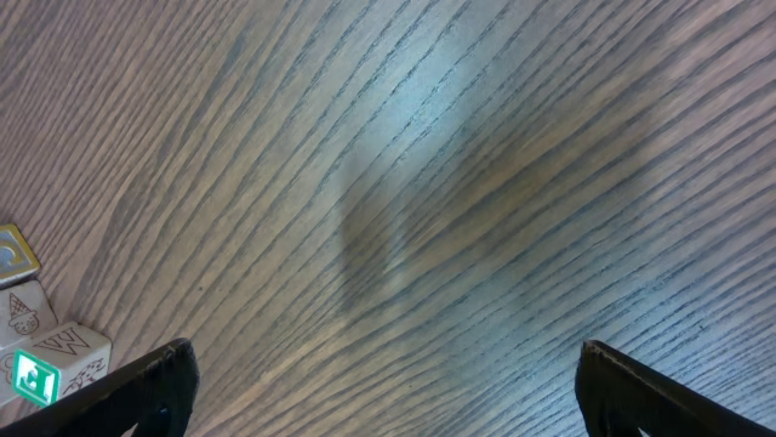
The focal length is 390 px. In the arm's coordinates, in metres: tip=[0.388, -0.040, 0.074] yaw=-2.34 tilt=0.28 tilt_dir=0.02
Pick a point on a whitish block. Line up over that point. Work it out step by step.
Whitish block: pixel (28, 319)
Spot straight below the gripper: (423, 253)
Offset right in the image ≈ -0.228 m
Offset up in the image ≈ -0.055 m
Image right, in the arm's axes = (cos(yaw), sin(yaw)) = (cos(-2.34), sin(-2.34)) = (-0.696, -0.718)
Image up, in the arm's axes = (-sin(yaw), cos(yaw)) = (0.718, -0.696)
Move = offset right × image right + offset up × image up = -0.228 × (-0.696, -0.718) + (-0.055) × (0.718, -0.696) = (0.119, 0.202) m
Goal = tip + move = (0.388, -0.040) + (0.119, 0.202) = (0.507, 0.162) m
Distance to move = √(0.119² + 0.202²) = 0.234 m
Lined up already (within 0.02 m)? 0.234 ≥ 0.02, so no
